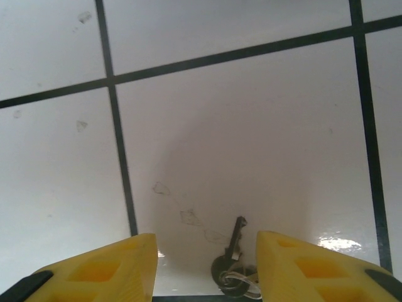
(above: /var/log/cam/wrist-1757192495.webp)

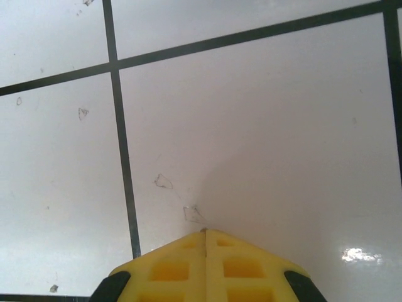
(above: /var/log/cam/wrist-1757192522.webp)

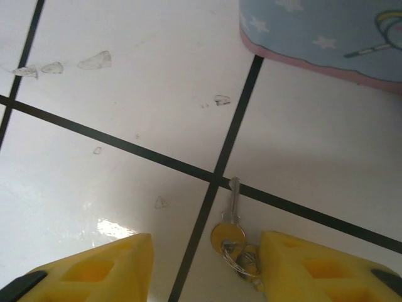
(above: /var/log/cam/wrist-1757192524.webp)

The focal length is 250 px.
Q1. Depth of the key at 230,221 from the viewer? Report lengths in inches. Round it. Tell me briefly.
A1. Roughly 4 in.

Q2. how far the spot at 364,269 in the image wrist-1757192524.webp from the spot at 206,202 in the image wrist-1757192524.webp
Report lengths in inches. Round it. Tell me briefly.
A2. 2 in or so.

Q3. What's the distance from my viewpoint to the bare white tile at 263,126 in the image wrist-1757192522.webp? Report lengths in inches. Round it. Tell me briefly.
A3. It's roughly 4 in from the lens.

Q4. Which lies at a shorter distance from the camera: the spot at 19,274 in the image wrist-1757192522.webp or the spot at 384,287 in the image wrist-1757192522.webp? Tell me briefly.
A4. The spot at 384,287 in the image wrist-1757192522.webp is closest.

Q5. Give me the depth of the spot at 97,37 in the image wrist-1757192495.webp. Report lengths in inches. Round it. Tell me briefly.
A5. It's about 4 in away.

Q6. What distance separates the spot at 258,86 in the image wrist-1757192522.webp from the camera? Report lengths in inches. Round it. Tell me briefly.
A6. Maybe 4 in.

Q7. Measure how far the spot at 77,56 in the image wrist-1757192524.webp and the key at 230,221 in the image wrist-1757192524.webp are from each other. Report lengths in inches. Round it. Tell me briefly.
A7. I'd say 4 in.

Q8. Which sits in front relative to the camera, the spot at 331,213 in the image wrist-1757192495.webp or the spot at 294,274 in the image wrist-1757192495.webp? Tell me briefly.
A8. Pretty sure it's the spot at 294,274 in the image wrist-1757192495.webp.

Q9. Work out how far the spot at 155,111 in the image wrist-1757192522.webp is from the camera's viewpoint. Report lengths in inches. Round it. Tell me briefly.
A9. It's 4 in away.

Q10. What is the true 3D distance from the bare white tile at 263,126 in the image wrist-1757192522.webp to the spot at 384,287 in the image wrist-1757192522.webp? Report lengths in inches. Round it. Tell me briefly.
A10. Straight line: 3 in.

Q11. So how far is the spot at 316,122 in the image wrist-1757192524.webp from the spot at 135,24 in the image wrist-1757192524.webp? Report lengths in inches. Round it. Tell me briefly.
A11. Estimated: 3 in.

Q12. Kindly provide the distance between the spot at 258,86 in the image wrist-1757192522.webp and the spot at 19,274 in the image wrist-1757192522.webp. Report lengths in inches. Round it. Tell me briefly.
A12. ~6 in

